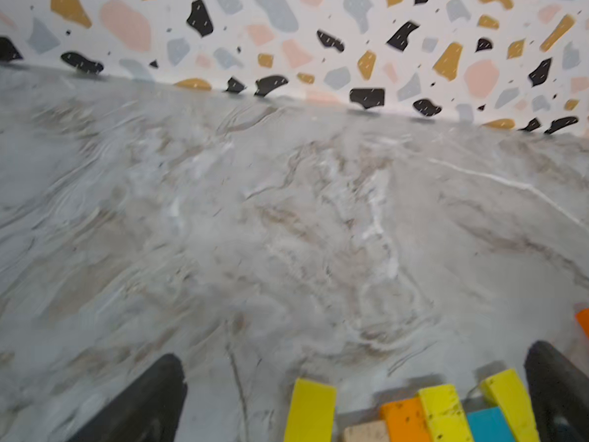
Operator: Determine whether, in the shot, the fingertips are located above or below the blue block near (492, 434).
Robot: In the shot, the fingertips are above the blue block near (492, 434).
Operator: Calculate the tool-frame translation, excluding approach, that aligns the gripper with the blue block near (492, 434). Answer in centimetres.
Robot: To center the blue block near (492, 434) on the tool axis, the gripper moves 10.4 cm right and 16.5 cm down.
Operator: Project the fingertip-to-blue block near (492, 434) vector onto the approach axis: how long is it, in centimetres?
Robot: Roughly 6.9 cm ahead of the tips.
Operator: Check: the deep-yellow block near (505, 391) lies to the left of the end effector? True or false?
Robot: false
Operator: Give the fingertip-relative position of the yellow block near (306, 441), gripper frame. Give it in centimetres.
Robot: The yellow block near (306, 441) is 2.3 cm left, 14.5 cm down and 5.6 cm forward.
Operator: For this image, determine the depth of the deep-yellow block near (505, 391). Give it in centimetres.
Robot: The deep-yellow block near (505, 391) sits about 25.3 cm away.
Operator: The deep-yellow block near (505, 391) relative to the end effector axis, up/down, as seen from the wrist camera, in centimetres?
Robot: Moving 16.1 cm down aligns it.
